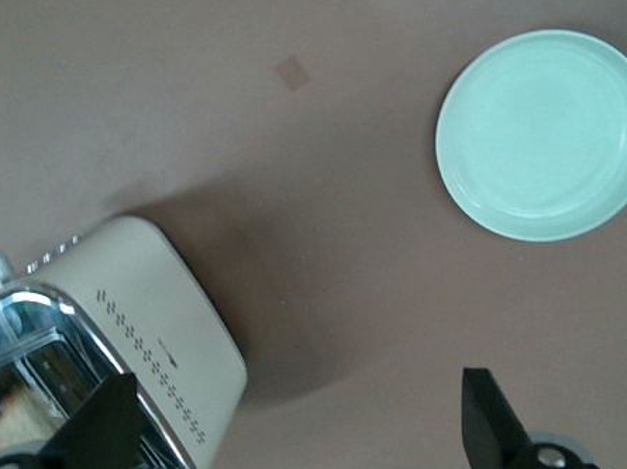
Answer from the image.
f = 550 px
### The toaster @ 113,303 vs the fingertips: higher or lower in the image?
higher

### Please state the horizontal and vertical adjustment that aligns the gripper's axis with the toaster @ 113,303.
left: 7.2in, then down: 2.9in

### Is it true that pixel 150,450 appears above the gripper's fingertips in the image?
no

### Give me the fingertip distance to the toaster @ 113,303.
14.0in

